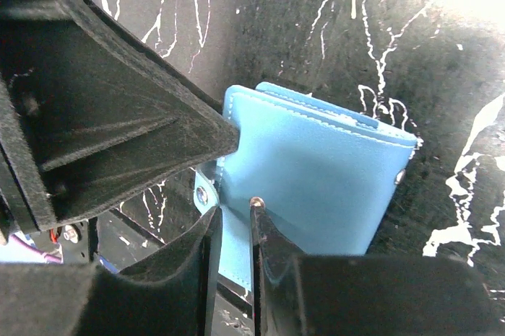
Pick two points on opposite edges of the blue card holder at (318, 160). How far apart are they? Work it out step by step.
Physical size ≈ 7.8 cm
Edges: (216, 169), (377, 228)
Size in pixels = sqrt((377 - 216)^2 + (228 - 169)^2) = 171 px
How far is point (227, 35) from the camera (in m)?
0.150
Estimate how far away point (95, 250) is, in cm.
30.2
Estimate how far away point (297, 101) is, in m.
0.133
